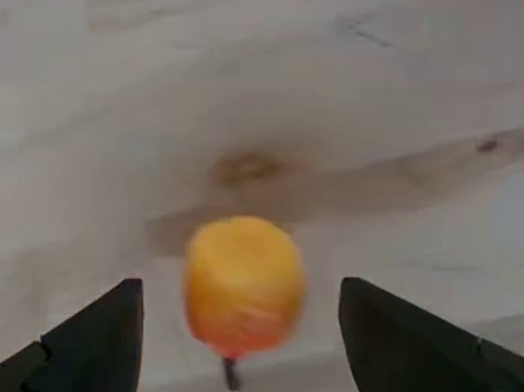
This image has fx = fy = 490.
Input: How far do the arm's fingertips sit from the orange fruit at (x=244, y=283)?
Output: 0.4 inches
